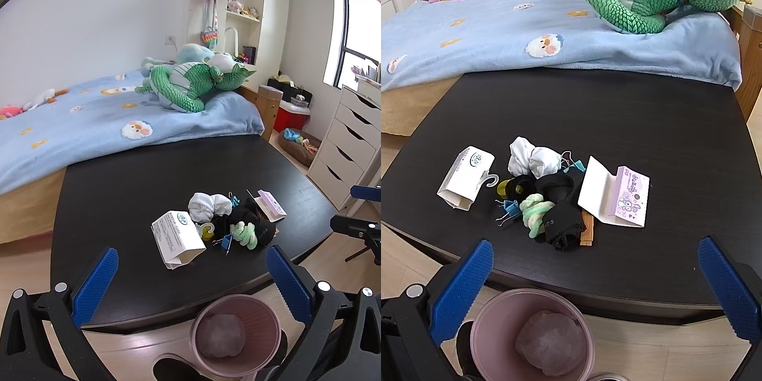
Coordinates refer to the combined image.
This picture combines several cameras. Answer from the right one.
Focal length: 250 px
Prompt: How far back from the lens is the green knotted sock at <536, 212>, in mm?
Response: 242

Prompt: How far back from the lens is the white crumpled sock at <533, 161>, in mm?
Response: 280

Prompt: How far back from the lens is the pink trash bin at <533, 345>, in mm?
Response: 481

Prompt: How far back from the lens is the bed at <521, 26>, in mm?
Response: 578

